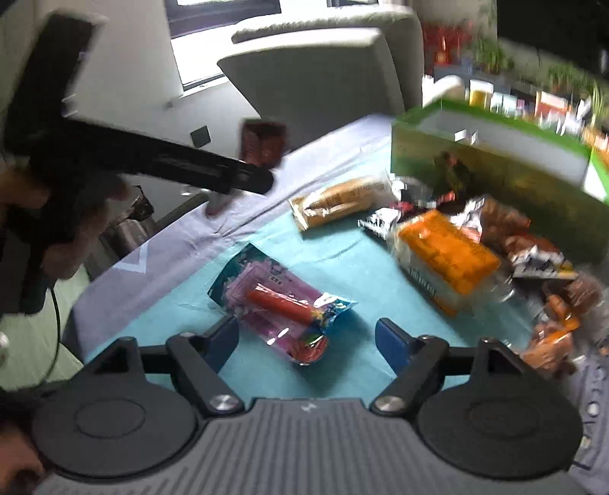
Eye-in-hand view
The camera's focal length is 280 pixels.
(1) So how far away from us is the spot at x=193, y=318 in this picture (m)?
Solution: 0.202 m
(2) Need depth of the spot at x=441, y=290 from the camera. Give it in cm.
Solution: 17.3 cm
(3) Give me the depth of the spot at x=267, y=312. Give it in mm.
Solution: 192 mm
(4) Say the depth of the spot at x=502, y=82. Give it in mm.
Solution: 1504 mm
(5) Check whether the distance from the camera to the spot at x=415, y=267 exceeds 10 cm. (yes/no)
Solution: Yes
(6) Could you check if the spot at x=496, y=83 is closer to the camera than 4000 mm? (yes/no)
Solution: Yes
